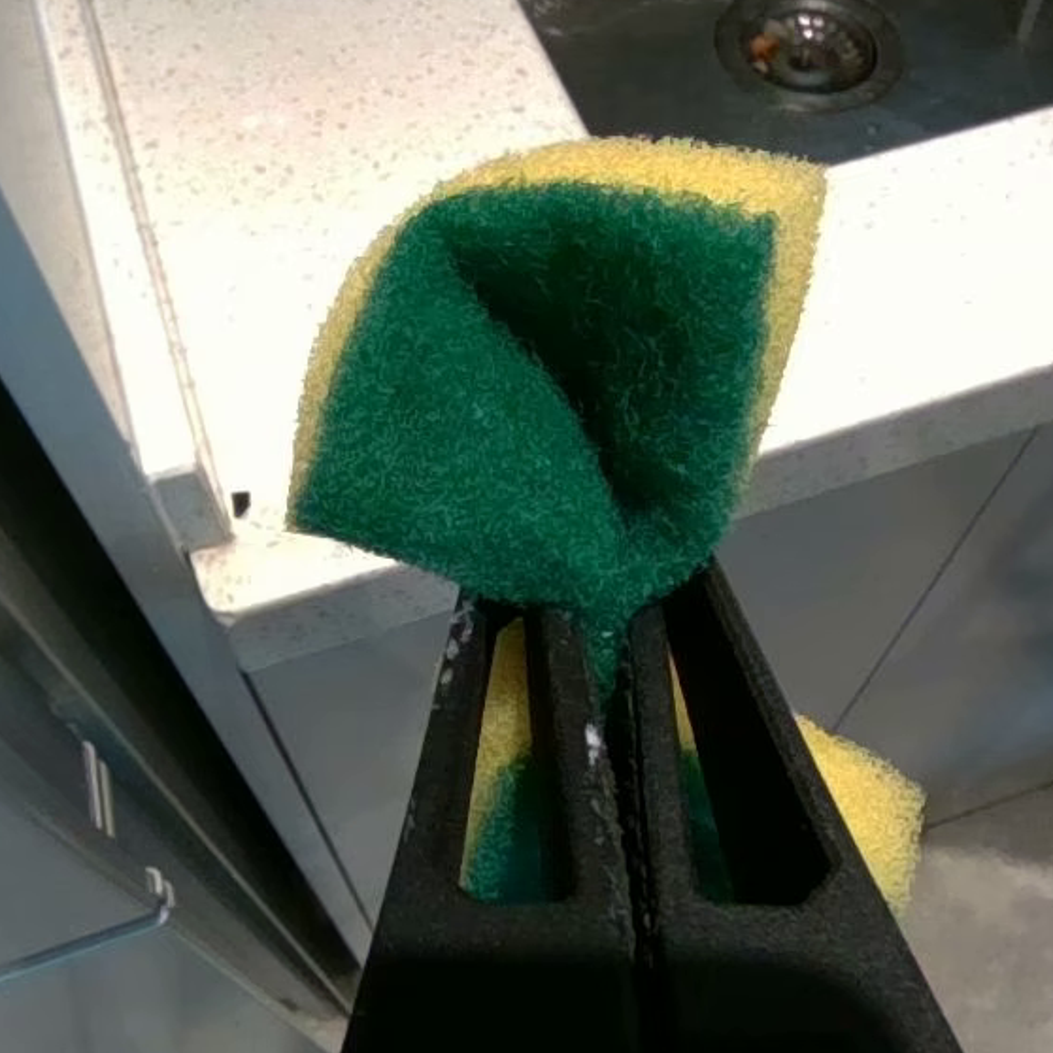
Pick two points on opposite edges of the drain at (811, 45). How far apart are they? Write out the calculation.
Physical size ≈ 11.8 cm
Endpoints: (716, 45), (901, 45)
Size in the image = 901 - 716 = 185 px
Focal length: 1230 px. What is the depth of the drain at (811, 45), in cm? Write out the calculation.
Distance from the camera = focal length * physical size / size in the image = 1230 * 11.8 / 185 = 78.5 cm
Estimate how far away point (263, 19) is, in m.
0.443
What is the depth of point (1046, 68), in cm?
76.3
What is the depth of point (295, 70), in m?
0.432
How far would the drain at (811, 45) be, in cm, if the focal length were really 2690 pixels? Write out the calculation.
Distance from the camera = focal length * physical size / size in the image = 2690 * 11.8 / 185 = 171.6 cm
